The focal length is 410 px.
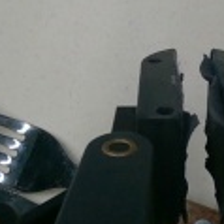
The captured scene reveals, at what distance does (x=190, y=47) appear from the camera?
141 mm

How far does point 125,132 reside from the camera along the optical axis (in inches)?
3.18

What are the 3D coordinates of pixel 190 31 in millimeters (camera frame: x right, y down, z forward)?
(29, -29, 143)

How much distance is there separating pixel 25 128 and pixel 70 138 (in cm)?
1.9

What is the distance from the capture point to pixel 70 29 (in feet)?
0.537

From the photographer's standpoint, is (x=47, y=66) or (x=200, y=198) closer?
(x=200, y=198)

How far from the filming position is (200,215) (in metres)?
0.112

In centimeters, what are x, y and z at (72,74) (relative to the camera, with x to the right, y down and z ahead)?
(-1.4, -1.4, 15.6)

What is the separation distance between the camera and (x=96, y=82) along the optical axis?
151 mm

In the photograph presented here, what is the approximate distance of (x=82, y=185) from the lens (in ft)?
0.222

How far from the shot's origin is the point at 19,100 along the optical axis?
161 millimetres

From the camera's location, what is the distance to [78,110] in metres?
0.150

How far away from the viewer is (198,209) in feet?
0.370

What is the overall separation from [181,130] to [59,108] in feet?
0.258

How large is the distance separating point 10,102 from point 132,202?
109 millimetres

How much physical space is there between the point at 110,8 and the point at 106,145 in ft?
0.312

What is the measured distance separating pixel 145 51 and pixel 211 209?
0.062 meters

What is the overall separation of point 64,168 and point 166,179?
62mm

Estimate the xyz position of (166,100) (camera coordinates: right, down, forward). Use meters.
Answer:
(0.012, -0.002, 0.086)
